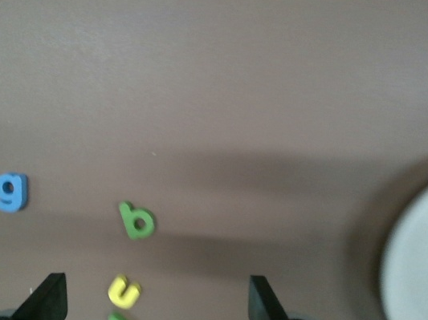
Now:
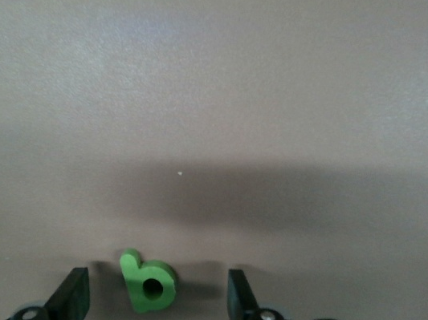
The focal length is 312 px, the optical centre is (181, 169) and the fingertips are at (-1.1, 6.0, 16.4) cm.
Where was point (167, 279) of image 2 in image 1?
[148, 218]
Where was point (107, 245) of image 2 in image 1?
[111, 199]
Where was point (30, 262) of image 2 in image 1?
[65, 211]
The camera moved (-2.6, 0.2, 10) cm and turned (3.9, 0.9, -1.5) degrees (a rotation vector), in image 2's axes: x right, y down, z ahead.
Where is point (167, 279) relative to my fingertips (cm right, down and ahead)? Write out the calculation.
Same point in image 1: (148, 218)
Lens distortion: small
Without the rotation = (148, 218) rotated by (-3.9, -0.9, 1.5) degrees = (141, 239)
Shift in y = 239 - 279 = -40 px
Pixels from centre = 239 - 169 = 70 px
Depth = (focal length · move down - pixels from centre · move ahead) / shift = (312 · 0.2 - 70 · 10) / (-40) = (62.4 - 700) / (-40) = -637.6 / (-40) = 15.9 cm
Right of the camera = (x - centre x) · depth / focal length = (167 - 181) · 15.9 / 312 = -0.7 cm
Down from the camera = (y - centre y) · depth / focal length = (279 - 169) · 15.9 / 312 = 5.6 cm
From the fingertips = (right, down, depth) - fingertips = (-0.7, 5.6, 15.9) - (-1.1, 6.0, 16.4) = (0.4, -0.4, -0.5) cm
Would the fingertips close on that exact spot? yes
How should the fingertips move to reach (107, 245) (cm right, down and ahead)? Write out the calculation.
Same point in image 1: (111, 199)
Lens distortion: small
Without the rotation = (111, 199) rotated by (-3.9, -0.9, 1.5) degrees = (104, 219)
Shift in y = 219 - 245 = -26 px
Pixels from centre = 219 - 169 = 50 px
Depth = (focal length · move down - pixels from centre · move ahead) / shift = (312 · 0.2 - 50 · 10) / (-26) = (62.4 - 500) / (-26) = -437.6 / (-26) = 16.8 cm
Right of the camera = (x - centre x) · depth / focal length = (107 - 181) · 16.8 / 312 = -4.0 cm
Down from the camera = (y - centre y) · depth / focal length = (245 - 169) · 16.8 / 312 = 4.1 cm
From the fingertips = (right, down, depth) - fingertips = (-4.0, 4.1, 16.8) - (-1.1, 6.0, 16.4) = (-2.9, -1.9, 0.4) cm
Would the fingertips close on that exact spot? no
